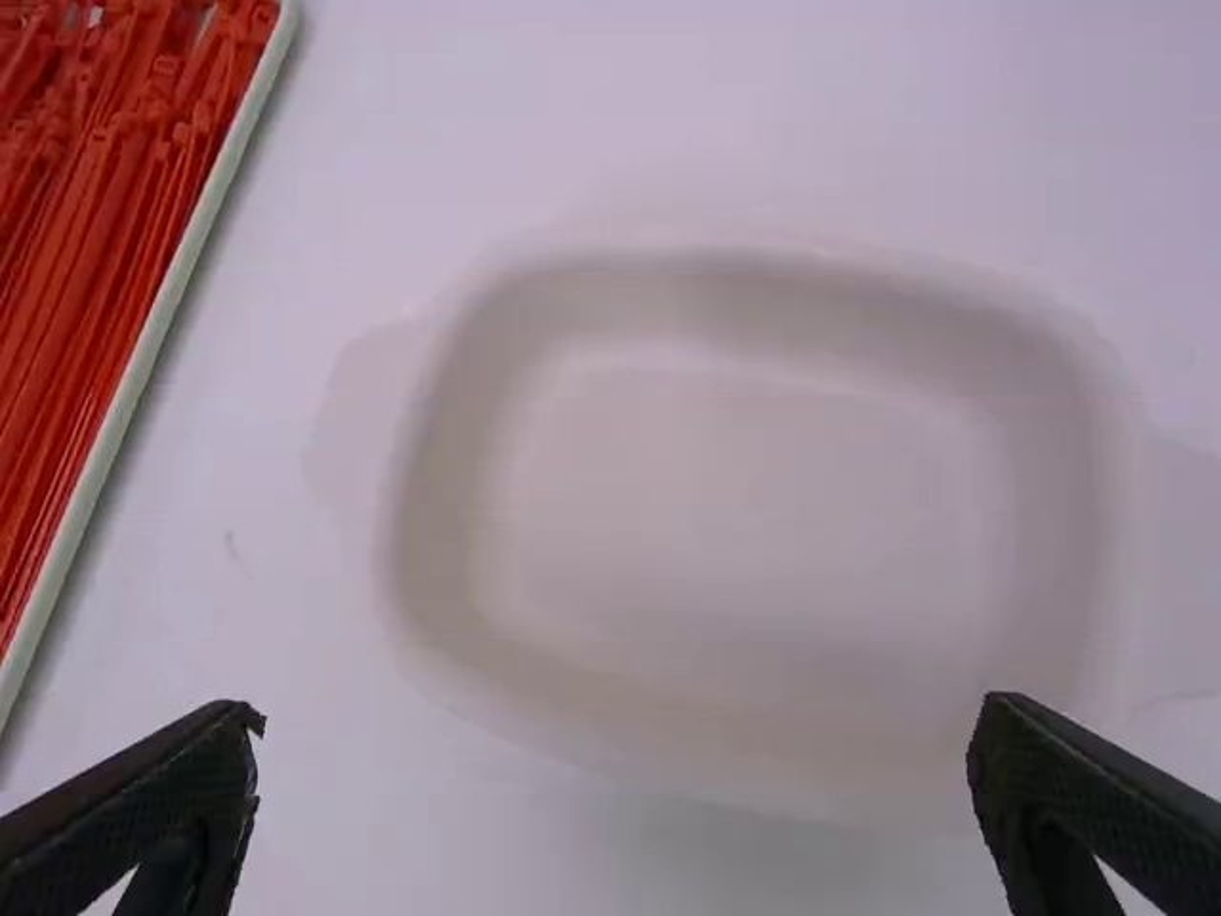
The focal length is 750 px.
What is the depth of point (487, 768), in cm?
22.0
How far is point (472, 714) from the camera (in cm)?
18.4
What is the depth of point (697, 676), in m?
0.214
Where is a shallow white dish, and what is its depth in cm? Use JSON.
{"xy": [739, 510], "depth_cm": 22.8}
